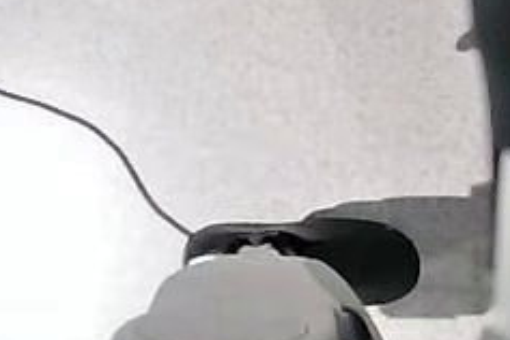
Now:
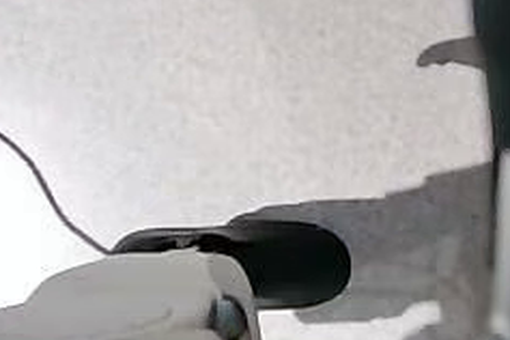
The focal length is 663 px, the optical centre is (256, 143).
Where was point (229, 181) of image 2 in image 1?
[298, 178]
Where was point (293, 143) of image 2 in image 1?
[362, 141]
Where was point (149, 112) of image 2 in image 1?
[220, 110]
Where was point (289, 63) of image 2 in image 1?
[358, 61]
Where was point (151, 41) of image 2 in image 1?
[222, 40]
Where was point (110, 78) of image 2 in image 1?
[183, 76]
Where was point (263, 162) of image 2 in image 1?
[332, 160]
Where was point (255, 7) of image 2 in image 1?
[324, 5]
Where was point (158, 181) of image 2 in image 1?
[228, 177]
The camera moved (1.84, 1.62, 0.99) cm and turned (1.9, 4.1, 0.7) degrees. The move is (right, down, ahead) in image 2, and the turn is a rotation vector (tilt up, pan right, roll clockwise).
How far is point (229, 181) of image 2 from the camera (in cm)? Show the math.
Match in image 1: (298, 178)
Lens distortion: small
With the camera's turn undone = (298, 178) rotated by (-1.9, -4.1, -0.7) degrees = (251, 200)
Shift in x = 251 - 229 = 22 px
Pixels from centre = 251 - 256 = -5 px
Depth = (focal length * move right - pixels from centre * move ahead) / shift = (663 * 1.84 - (-5) * 0.99) / 22 = (1219.92 - (-4.95)) / 22 = 1224.87 / 22 = 55.7 cm
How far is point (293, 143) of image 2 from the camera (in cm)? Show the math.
Match in image 1: (362, 141)
Lens distortion: small
With the camera's turn undone = (362, 141) rotated by (-1.9, -4.1, -0.7) degrees = (314, 162)
Shift in x = 314 - 293 = 21 px
Pixels from centre = 314 - 256 = 58 px
Depth = (focal length * move right - pixels from centre * move ahead) / shift = (663 * 1.84 - 58 * 0.99) / 21 = (1219.92 - 57.42) / 21 = 1162.5 / 21 = 55.4 cm
